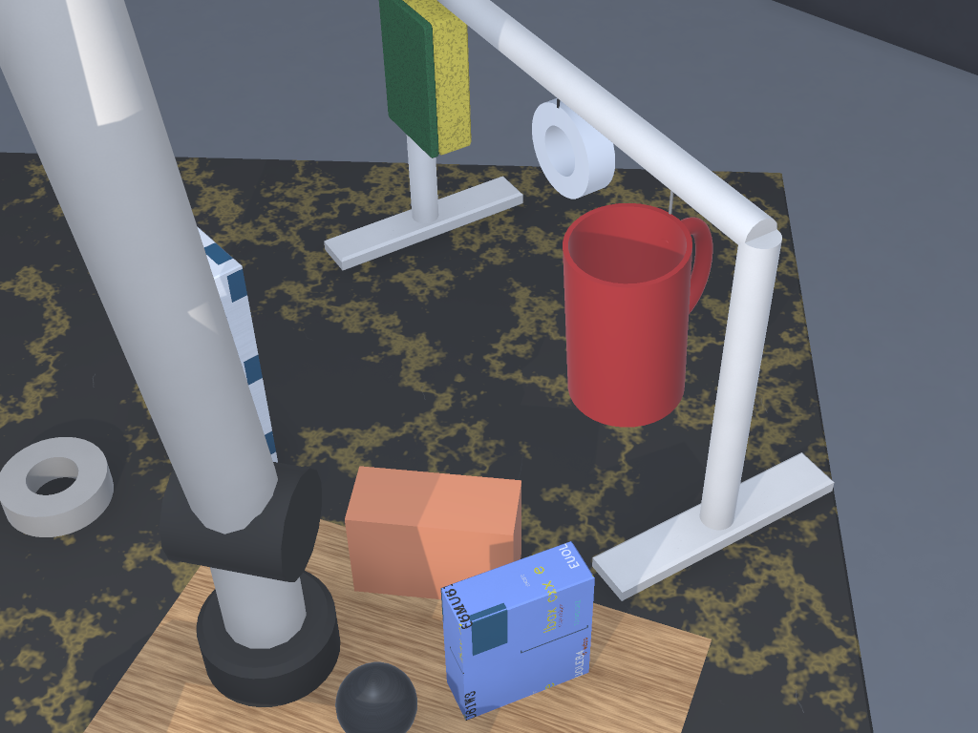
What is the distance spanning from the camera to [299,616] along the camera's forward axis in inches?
27.56

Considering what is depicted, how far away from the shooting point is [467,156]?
2.639 metres

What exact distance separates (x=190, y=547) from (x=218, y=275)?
16.0 centimetres

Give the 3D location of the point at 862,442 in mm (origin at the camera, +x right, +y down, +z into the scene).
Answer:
(582, 118, 2042)

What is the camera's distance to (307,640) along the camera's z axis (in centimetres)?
70.0

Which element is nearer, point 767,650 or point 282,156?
point 767,650

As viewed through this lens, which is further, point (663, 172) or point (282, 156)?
point (282, 156)

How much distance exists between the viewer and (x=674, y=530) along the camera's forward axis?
782 mm

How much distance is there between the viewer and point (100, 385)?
2.951 ft

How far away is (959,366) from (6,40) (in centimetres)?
199.2

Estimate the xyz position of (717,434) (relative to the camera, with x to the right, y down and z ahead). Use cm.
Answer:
(12.8, 3.8, 73.2)

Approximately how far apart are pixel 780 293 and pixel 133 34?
628 millimetres

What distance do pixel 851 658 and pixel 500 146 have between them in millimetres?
2034

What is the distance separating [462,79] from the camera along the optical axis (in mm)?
862

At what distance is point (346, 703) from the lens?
0.671 meters

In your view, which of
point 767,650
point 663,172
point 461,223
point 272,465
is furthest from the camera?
point 461,223

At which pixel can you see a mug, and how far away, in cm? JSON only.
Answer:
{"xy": [630, 320], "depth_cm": 68.7}

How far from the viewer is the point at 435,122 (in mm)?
870
